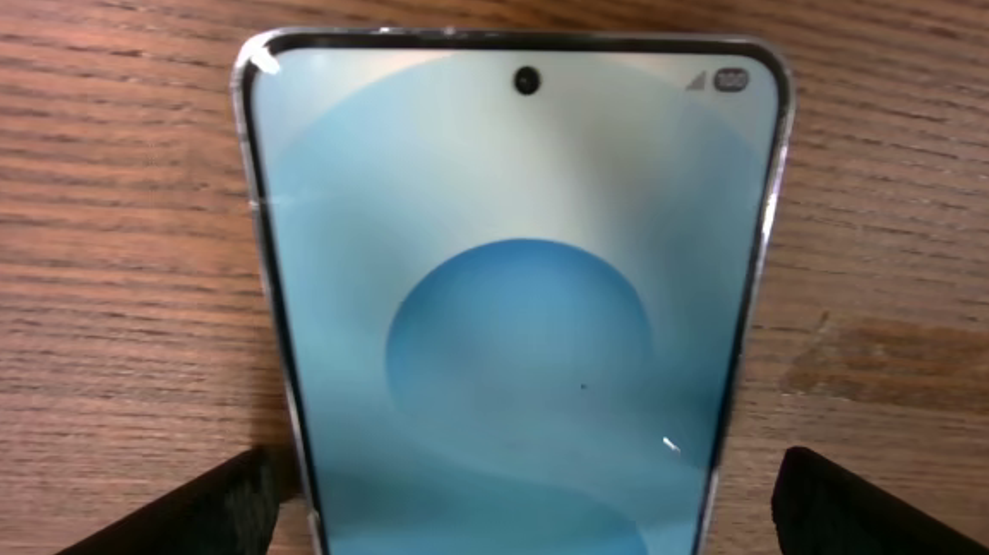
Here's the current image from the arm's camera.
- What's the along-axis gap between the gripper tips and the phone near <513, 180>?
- 0.6 cm
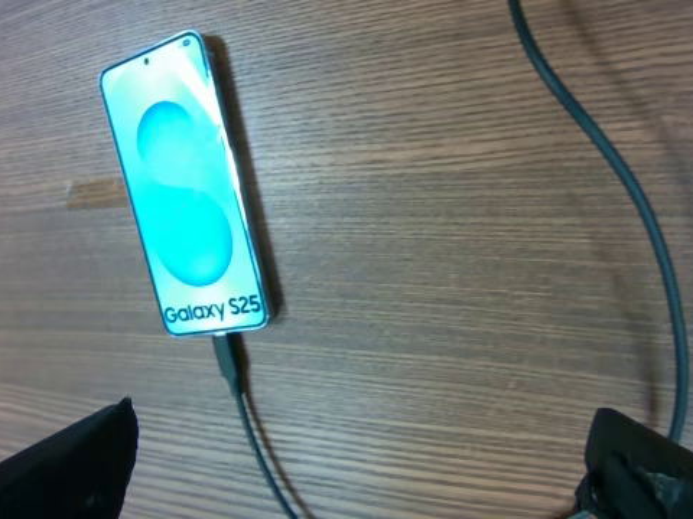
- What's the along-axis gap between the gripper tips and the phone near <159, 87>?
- 17.1 cm
